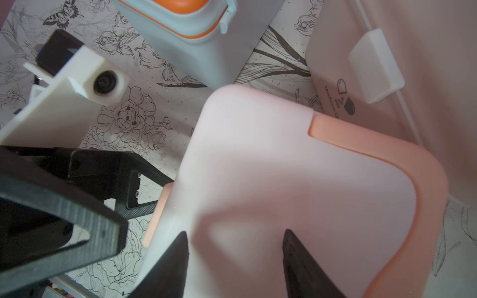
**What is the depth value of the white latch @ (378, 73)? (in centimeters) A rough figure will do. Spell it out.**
twelve centimetres

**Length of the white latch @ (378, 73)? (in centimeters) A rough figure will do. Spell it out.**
five centimetres

